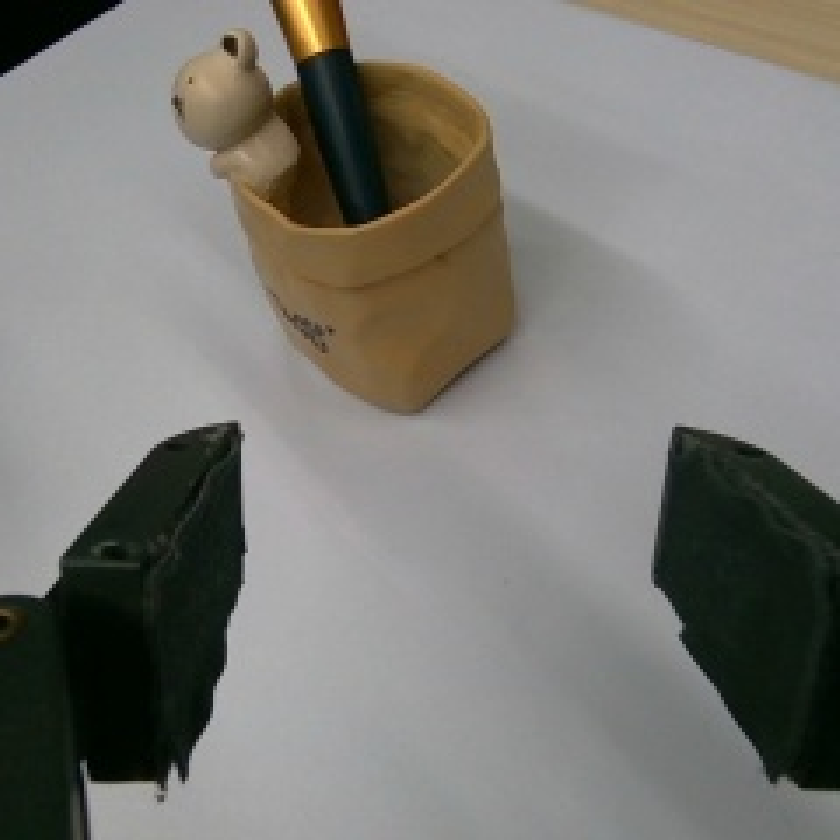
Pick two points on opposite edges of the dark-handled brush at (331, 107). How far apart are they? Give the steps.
Physical span: about 1.7 cm
Edges: (308, 115), (365, 98)
Apparent span = sqrt((365 - 308)^2 + (115 - 98)^2) = 59 px
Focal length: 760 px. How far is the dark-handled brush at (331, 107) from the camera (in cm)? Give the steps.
Distance from the camera = focal length * physical span / apparent span = 760 * 1.7 / 59 = 21.9 cm
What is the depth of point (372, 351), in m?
0.22
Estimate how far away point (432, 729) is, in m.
0.19
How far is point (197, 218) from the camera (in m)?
0.33
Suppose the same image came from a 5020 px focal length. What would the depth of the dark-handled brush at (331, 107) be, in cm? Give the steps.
Distance from the camera = focal length * physical span / apparent span = 5020 * 1.7 / 59 = 144.6 cm
